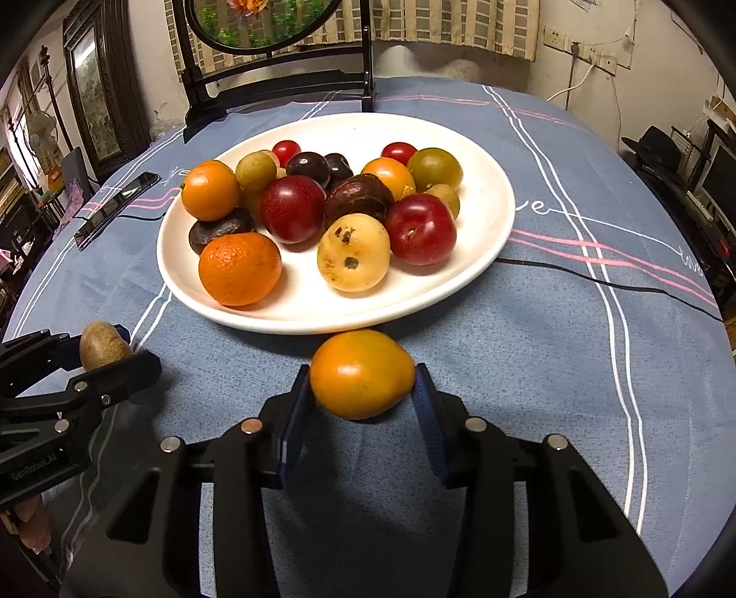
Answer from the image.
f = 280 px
Need the farther of the spot at (351,232) and the spot at (135,323) from the camera. Answer in JSON.
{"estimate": "spot at (135,323)"}
Work out how far the spot at (462,412) is from the spot at (351,232). I need it in cm. Answer in JSON.
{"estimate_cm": 8.7}
Is the spot at (194,302) at a shallower depth than the spot at (462,412)? Answer in JSON.
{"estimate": false}
Distance of the spot at (229,431) from camera < 3.1 cm? Answer in JSON.
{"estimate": false}
am i right that the spot at (423,507) is further from camera than the spot at (411,253)
Answer in JSON.
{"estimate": false}
